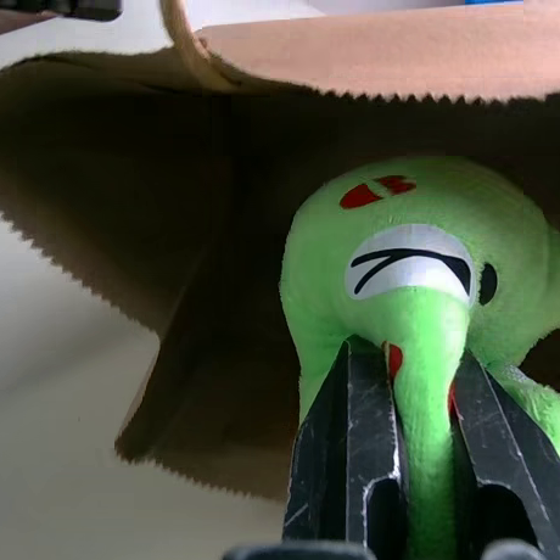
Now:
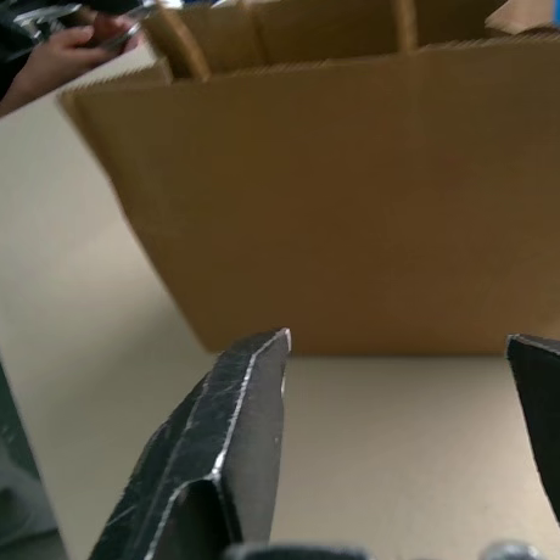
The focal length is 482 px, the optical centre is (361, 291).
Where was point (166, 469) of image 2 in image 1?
on the gripper
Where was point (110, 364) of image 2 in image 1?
out of view
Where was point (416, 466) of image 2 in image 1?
out of view
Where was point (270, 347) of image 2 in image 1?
on the gripper
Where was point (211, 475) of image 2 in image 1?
on the gripper
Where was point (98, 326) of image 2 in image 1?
out of view
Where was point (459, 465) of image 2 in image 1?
out of view
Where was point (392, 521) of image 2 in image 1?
out of view
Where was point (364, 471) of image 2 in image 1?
out of view
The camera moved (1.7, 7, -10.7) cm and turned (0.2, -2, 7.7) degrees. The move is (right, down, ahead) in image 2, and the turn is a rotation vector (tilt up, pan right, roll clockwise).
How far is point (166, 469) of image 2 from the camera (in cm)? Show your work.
Match in image 1: it moves with the camera, so can't triangulate
Depth ≈ 5.9 cm
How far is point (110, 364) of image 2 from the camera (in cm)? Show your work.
Match in image 1: out of view, so can't triangulate
Depth ≈ 26.4 cm
